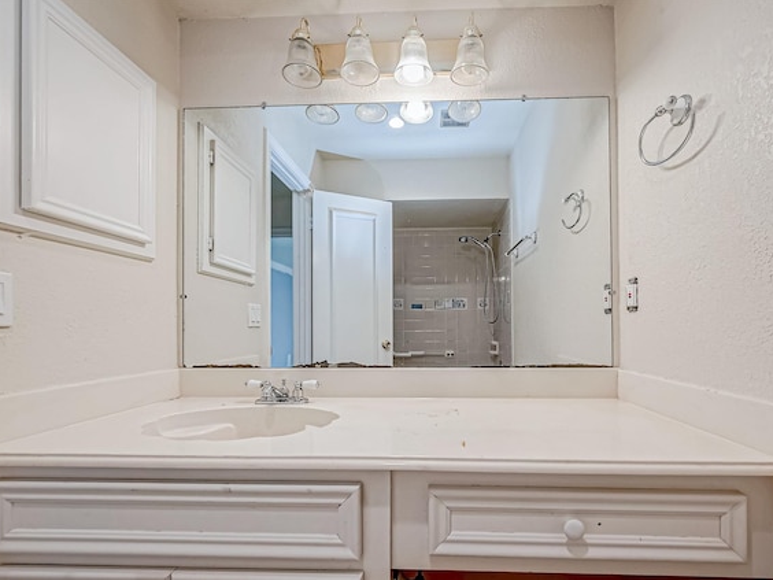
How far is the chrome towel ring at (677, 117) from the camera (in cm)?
110.5
